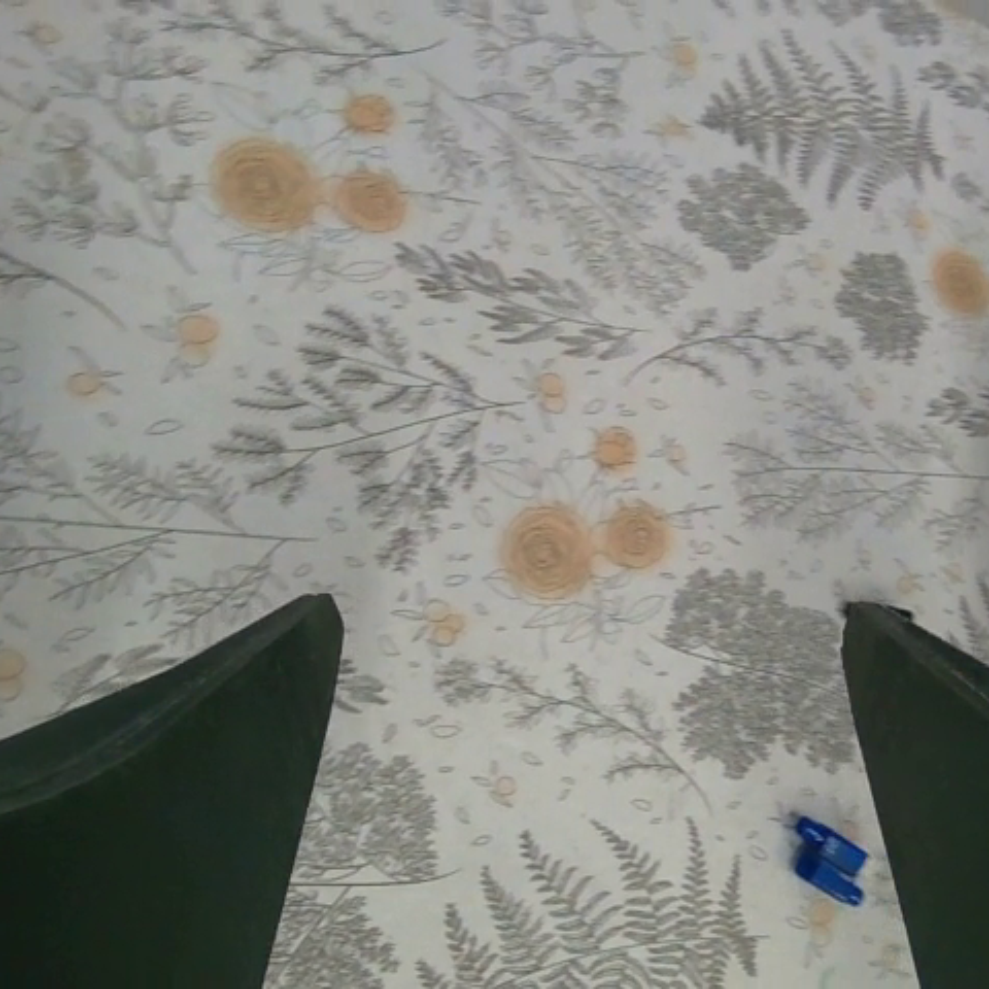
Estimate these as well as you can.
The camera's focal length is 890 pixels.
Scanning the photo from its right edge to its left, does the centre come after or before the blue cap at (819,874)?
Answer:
after
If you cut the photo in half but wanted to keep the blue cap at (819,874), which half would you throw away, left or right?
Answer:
left
